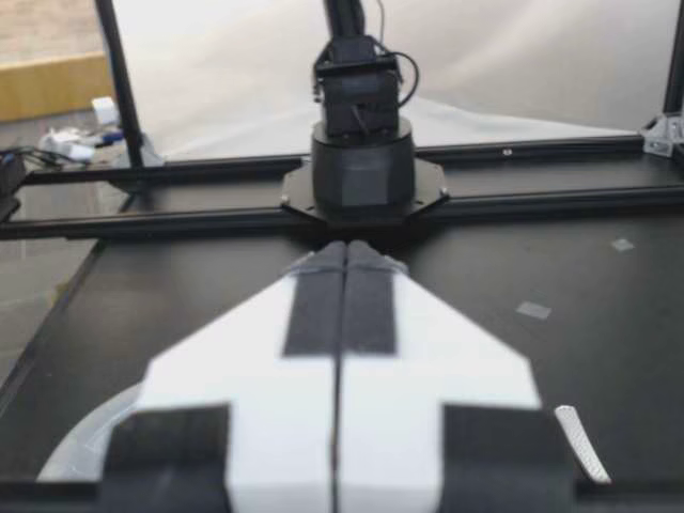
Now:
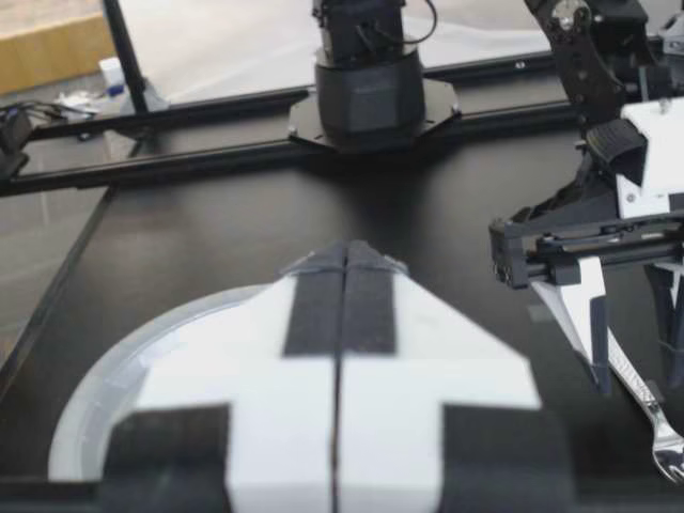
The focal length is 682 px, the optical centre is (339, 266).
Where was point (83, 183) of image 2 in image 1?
[74, 234]
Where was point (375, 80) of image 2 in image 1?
[369, 159]
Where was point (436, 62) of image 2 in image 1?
[425, 143]
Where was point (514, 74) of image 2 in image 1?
[499, 160]
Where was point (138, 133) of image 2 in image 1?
[131, 186]
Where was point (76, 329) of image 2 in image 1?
[56, 387]
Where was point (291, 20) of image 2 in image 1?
[289, 89]
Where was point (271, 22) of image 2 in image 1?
[271, 89]
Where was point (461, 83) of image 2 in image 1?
[448, 165]
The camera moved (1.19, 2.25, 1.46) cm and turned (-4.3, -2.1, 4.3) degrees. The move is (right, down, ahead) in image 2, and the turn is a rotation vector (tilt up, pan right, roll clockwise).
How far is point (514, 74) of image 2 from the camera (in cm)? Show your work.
Same point in image 1: (499, 160)
Lens distortion: small
Corrected for the turn = (499, 160) rotated by (4.3, 2.1, -4.3) degrees = (518, 93)
Disparity in y = 93 - 74 = 19 px
Pixels from centre = 93 - 266 = -173 px
Depth = (focal length * move down - pixels from centre * move ahead) / disparity = (682 * 2.25 - (-173) * 1.46) / 19 = (1534.5 - (-252.58)) / 19 = 1787.08 / 19 = 94.1 cm
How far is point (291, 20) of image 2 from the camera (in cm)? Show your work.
Same point in image 1: (289, 89)
Lens distortion: small
Corrected for the turn = (289, 89) rotated by (4.3, 2.1, -4.3) degrees = (298, 37)
Disparity in y = 37 - 20 = 17 px
Pixels from centre = 37 - 266 = -229 px
Depth = (focal length * move down - pixels from centre * move ahead) / disparity = (682 * 2.25 - (-229) * 1.46) / 17 = (1534.5 - (-334.34)) / 17 = 1868.84 / 17 = 109.9 cm
